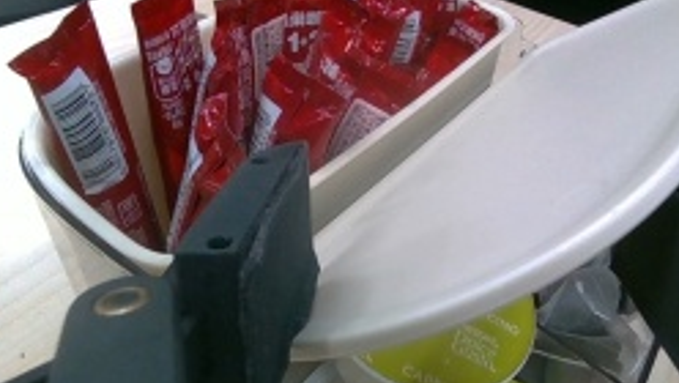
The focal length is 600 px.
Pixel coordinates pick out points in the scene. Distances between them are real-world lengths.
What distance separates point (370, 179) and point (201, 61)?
0.060m

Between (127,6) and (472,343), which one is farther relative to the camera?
(127,6)

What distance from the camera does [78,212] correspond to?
0.419 feet

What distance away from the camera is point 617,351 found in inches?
6.14

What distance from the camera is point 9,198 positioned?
33.1cm

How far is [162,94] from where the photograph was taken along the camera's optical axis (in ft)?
0.537

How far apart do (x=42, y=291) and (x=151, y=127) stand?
0.151m

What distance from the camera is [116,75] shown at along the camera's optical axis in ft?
0.560

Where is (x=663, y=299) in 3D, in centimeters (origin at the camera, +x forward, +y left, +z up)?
(8.4, -4.8, -1.6)

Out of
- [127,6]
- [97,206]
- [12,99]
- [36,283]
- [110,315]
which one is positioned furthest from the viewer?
[127,6]

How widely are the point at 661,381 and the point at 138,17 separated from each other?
0.255 metres

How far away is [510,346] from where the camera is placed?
0.137 m

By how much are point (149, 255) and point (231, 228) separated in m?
0.049

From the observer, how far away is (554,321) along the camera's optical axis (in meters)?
0.166

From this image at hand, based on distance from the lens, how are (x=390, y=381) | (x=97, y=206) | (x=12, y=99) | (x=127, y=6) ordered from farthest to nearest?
(x=127, y=6)
(x=12, y=99)
(x=97, y=206)
(x=390, y=381)

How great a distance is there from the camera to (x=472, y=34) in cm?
20.5

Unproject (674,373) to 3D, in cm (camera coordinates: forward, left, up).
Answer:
(26.0, -15.3, -8.3)

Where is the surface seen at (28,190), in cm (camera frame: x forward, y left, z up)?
(33.7, 16.3, 0.2)

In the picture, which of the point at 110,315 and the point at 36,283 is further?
the point at 36,283

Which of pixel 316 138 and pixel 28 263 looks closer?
pixel 316 138

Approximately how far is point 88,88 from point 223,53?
0.032 metres

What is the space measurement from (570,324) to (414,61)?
10.3 cm

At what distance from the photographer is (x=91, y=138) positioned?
5.88 inches
